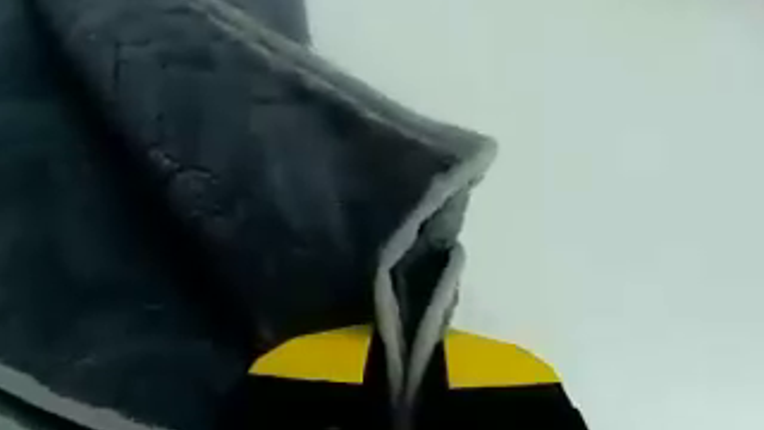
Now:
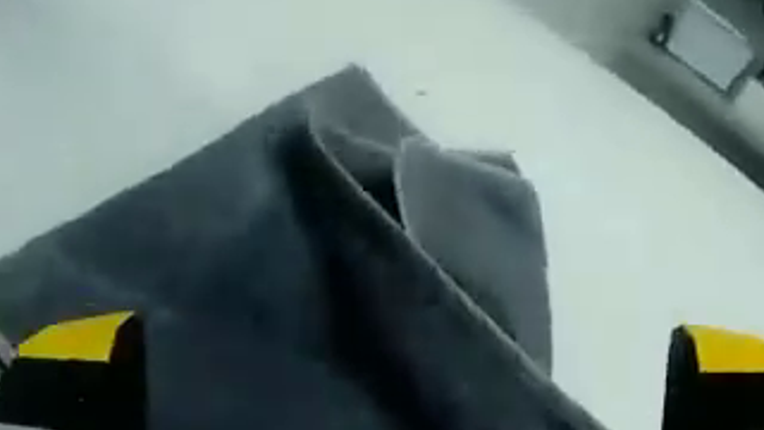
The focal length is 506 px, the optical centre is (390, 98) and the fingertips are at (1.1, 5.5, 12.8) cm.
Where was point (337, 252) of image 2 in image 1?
out of view
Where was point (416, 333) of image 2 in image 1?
[87, 11]
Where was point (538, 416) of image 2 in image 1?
[251, 70]
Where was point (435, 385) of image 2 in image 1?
[106, 56]
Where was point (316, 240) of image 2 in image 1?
out of view
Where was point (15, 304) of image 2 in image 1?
out of view
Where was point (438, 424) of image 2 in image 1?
[112, 98]
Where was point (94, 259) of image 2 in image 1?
out of view
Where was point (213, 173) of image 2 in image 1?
out of view
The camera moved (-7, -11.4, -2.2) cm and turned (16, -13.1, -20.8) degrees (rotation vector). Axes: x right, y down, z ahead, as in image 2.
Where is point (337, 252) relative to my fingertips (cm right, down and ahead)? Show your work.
In image 1: out of view, so can't triangulate
Depth by eye ~ 24.4 cm
Right of the camera ~ -2.6 cm
Down from the camera ~ 7.7 cm
From the fingertips = (right, down, depth) - fingertips = (-2.6, 7.7, 24.4) - (1.1, 5.5, 12.8) = (-3.7, 2.2, 11.6) cm
Between the fingers? no
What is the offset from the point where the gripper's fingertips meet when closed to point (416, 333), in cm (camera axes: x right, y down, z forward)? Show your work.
In image 1: (87, 11)
Lens distortion: too large to triangulate
Depth by eye ~ 19.9 cm
Right of the camera ~ 1.1 cm
Down from the camera ~ 10.0 cm
From the fingertips = (right, down, depth) - fingertips = (1.1, 10.0, 19.9) - (1.1, 5.5, 12.8) = (0.0, 4.5, 7.1) cm
Between the fingers? no
